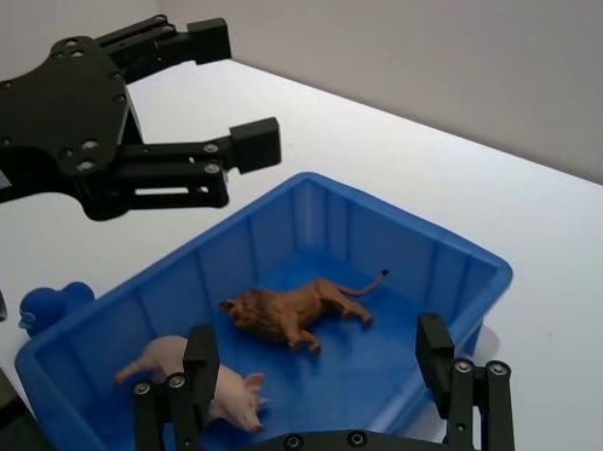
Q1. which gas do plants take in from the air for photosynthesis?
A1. carbon dioxide

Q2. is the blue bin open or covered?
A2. open

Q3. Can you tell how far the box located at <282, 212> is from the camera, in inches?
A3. 14.8 inches.

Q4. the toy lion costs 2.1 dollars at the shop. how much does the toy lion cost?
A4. 2.1 dollars

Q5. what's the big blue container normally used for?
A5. storing or holding things

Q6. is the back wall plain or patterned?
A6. plain

